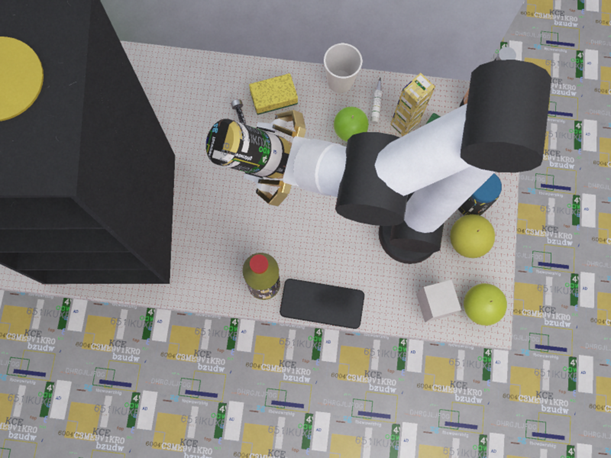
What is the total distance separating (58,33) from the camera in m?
0.796

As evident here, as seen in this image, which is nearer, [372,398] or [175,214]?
[175,214]

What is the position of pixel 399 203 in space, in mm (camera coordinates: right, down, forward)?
(119, -32, 872)

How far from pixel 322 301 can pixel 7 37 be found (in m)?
0.727

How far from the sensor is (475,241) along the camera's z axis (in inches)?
49.90

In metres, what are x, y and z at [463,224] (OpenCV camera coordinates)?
(0.293, -0.008, 1.281)

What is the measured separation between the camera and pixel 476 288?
126.4 cm

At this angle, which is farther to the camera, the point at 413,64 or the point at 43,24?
the point at 413,64

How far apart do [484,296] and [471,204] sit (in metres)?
0.172

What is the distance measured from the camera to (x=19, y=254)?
1169 mm

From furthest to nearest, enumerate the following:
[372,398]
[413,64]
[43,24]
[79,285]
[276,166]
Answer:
[372,398]
[413,64]
[79,285]
[276,166]
[43,24]

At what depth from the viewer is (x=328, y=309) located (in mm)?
1299

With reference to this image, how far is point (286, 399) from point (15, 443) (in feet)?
2.623

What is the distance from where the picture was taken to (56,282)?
1.303 meters

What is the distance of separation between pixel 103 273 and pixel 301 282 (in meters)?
0.376

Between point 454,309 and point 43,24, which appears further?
point 454,309

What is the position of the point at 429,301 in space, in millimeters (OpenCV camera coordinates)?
(222, 129, 1231)

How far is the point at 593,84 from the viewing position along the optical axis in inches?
91.28

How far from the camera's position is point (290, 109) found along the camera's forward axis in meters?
1.405

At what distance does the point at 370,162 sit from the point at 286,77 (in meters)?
0.575

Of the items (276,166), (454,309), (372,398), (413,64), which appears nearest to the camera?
(276,166)

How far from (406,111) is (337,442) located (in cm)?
112.5

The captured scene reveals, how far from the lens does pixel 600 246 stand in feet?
7.161
